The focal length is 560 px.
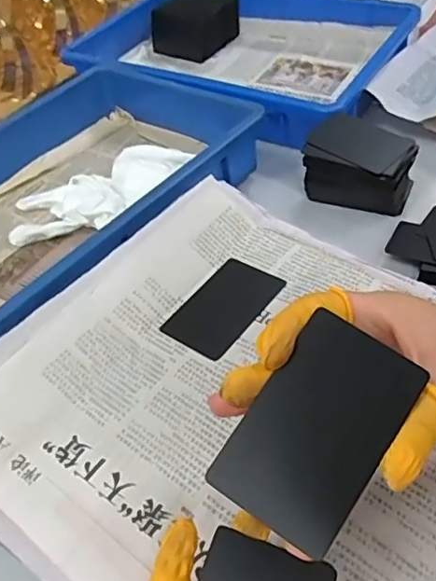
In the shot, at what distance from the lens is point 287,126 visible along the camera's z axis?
0.577m

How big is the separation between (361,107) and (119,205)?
0.852 feet

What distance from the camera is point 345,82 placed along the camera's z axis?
26.09 inches

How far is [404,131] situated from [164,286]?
314mm

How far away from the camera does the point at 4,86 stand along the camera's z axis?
73.5 cm

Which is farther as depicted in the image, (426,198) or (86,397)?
(426,198)

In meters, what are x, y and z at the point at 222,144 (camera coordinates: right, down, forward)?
(0.004, -0.128, 0.492)

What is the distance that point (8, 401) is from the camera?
35.7 cm

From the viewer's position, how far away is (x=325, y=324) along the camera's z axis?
0.771 ft

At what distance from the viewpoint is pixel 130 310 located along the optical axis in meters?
0.403

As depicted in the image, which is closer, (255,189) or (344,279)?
(344,279)

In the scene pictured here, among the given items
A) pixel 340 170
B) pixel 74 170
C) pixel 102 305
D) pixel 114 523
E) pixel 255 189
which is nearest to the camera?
pixel 114 523

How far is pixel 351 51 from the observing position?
27.56 inches

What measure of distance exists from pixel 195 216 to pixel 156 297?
79 millimetres

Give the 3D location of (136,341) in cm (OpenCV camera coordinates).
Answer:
(-5.6, 3.6, 39.2)

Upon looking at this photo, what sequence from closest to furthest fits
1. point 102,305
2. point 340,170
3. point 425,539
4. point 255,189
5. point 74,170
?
point 425,539
point 102,305
point 340,170
point 255,189
point 74,170

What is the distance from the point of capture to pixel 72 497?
1.062ft

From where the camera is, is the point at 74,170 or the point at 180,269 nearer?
the point at 180,269

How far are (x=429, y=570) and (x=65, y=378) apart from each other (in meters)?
0.242

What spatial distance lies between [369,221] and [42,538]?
0.367m

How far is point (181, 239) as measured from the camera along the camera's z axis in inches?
17.23

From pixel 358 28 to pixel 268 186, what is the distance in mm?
283

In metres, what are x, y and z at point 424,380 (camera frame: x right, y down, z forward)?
(0.084, 0.037, 0.225)
